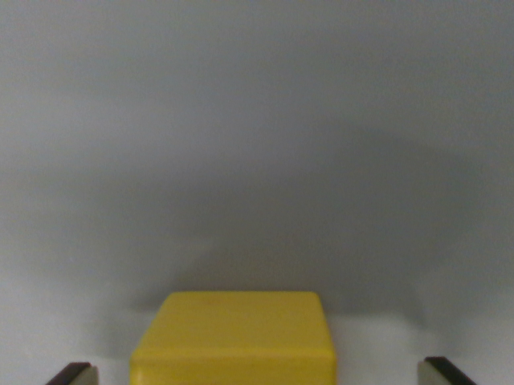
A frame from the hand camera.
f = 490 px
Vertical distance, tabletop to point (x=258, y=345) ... 1.5 inches
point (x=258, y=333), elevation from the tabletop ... 1.2 inches
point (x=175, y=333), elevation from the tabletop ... 1.2 inches
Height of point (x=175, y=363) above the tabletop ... 1.6 inches
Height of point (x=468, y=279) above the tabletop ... 0.0 inches
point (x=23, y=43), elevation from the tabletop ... 0.0 inches
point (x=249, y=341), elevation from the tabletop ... 1.4 inches
